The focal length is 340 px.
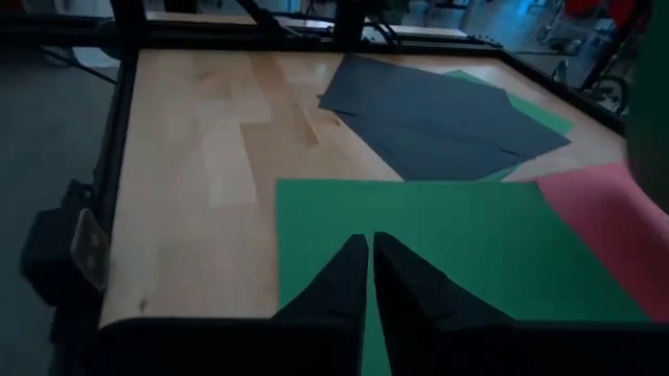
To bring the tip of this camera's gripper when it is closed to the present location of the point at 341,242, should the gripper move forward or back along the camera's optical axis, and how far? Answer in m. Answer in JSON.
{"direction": "forward", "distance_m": 0.185}

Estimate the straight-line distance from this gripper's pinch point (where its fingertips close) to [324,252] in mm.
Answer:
179

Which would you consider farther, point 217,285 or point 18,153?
point 18,153

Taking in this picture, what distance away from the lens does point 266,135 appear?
0.40 metres

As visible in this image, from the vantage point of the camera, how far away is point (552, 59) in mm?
3441

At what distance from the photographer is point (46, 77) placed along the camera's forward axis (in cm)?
42.1

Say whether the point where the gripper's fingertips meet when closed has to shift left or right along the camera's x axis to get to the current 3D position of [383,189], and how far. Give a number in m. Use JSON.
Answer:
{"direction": "right", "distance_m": 0.040}

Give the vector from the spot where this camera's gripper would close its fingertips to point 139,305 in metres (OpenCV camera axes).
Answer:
(-0.143, 0.061, 0.120)

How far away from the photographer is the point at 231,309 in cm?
23.6

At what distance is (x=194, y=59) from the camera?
522 millimetres

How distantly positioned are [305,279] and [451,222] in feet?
0.53

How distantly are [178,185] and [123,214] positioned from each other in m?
0.05

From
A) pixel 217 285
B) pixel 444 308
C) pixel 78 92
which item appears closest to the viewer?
pixel 444 308

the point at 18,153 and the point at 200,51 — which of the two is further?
the point at 200,51

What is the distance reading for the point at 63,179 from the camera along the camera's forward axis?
0.30 metres

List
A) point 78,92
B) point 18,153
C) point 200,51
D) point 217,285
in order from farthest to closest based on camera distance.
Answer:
point 200,51
point 78,92
point 18,153
point 217,285

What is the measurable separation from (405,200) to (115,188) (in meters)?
0.28

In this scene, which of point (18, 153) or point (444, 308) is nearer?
point (444, 308)

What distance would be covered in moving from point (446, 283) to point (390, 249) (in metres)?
0.02

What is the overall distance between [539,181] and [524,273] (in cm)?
16.5

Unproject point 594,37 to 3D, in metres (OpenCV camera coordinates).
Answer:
(2.653, -1.558, 3.431)

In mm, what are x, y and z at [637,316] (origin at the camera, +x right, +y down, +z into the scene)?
(256, 108, 285)

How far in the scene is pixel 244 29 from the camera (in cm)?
58.0

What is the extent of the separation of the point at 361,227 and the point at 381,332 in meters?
0.10

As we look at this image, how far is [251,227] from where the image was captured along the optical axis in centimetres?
29.4

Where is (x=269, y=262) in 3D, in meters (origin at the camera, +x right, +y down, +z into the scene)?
(-0.052, 0.058, 0.270)

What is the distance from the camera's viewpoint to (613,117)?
57.5 centimetres
